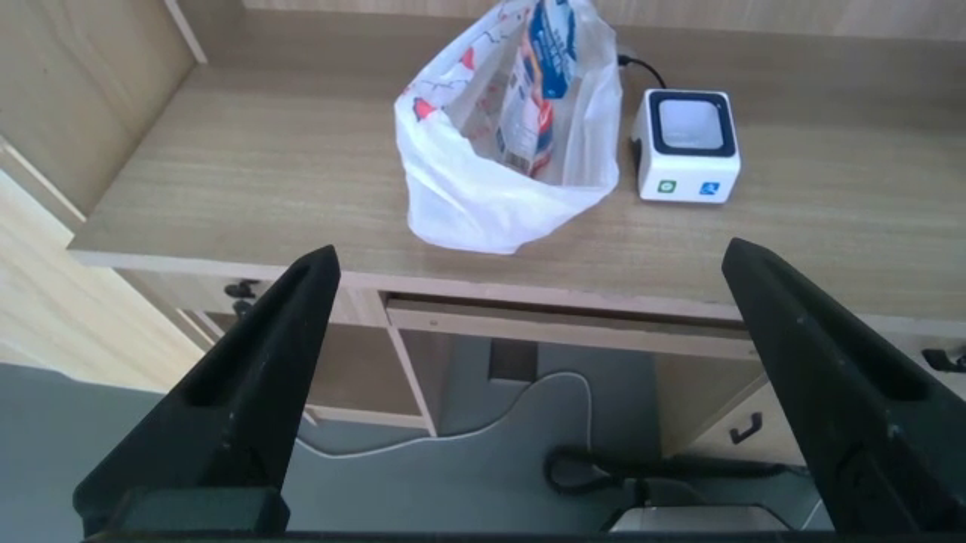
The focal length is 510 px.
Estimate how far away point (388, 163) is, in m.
0.564
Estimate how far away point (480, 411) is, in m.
1.105
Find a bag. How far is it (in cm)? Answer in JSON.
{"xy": [485, 210], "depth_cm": 44.3}
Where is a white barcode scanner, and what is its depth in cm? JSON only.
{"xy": [682, 134], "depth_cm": 50.4}
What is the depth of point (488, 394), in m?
1.125
